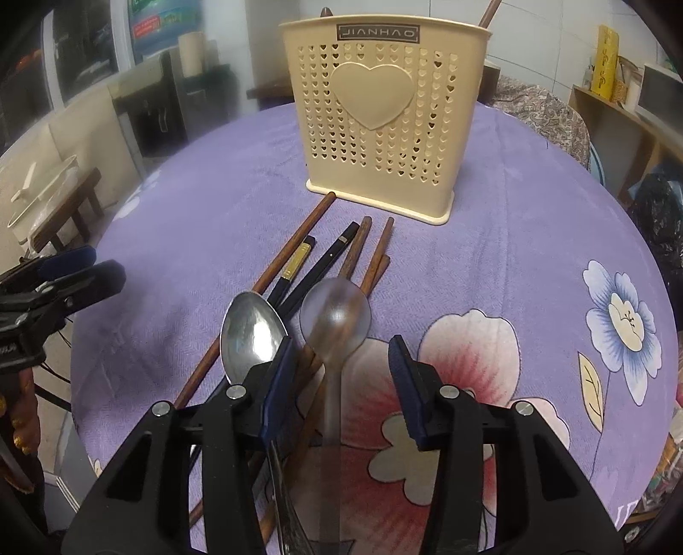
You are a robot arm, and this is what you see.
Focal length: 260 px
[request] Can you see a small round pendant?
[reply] No.
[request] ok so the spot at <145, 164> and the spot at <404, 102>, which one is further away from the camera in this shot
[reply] The spot at <145, 164>.
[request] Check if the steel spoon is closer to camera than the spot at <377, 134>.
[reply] Yes.
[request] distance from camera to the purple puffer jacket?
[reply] Not in frame.
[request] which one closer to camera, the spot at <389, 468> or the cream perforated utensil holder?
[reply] The spot at <389, 468>.
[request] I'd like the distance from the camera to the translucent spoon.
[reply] Approximately 12.4 cm.
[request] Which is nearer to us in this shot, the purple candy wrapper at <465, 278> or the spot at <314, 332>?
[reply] Can't see any purple candy wrapper.
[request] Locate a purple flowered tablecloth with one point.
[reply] <512, 222>
